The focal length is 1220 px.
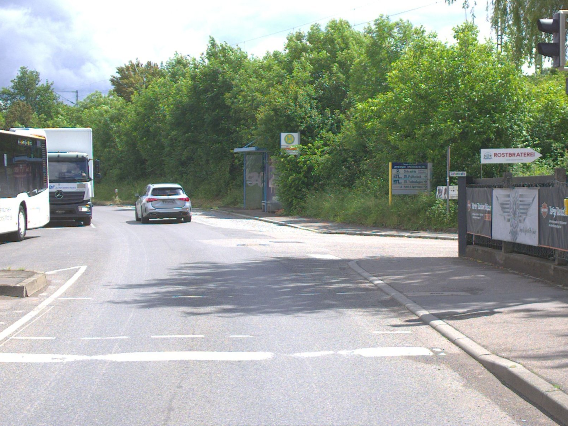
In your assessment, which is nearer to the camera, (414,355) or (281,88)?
(414,355)

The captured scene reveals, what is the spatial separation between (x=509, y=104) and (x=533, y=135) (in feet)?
4.49

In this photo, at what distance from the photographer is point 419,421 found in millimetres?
7665

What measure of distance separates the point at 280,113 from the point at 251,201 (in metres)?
12.5

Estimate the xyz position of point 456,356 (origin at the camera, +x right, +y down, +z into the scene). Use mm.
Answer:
(1461, 1203, 10288)

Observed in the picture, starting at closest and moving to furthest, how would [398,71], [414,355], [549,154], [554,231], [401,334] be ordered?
[414,355] → [401,334] → [554,231] → [549,154] → [398,71]

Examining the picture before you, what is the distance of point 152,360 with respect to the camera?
1032 cm

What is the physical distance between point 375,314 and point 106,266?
30.4ft

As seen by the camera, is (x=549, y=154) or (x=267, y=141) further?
(x=267, y=141)

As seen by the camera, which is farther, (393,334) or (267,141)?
(267,141)

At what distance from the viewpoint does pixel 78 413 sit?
7987 mm

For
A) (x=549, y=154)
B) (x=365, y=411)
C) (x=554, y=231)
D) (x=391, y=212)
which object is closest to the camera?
(x=365, y=411)

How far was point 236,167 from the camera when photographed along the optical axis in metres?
65.9

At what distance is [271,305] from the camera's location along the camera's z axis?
14.8 meters

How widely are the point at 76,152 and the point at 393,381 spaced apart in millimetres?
36614

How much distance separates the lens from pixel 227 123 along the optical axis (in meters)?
66.1

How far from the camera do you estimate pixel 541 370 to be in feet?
29.3

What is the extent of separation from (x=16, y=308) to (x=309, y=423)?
7.62m

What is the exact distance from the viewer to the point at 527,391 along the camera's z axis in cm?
841

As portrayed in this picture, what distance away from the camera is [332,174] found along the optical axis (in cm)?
4810

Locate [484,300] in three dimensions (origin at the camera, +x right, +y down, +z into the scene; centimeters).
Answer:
(237, 102, 1437)

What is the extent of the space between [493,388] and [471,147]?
3211cm

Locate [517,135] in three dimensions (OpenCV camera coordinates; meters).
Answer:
(7.82, -2.58, 40.74)
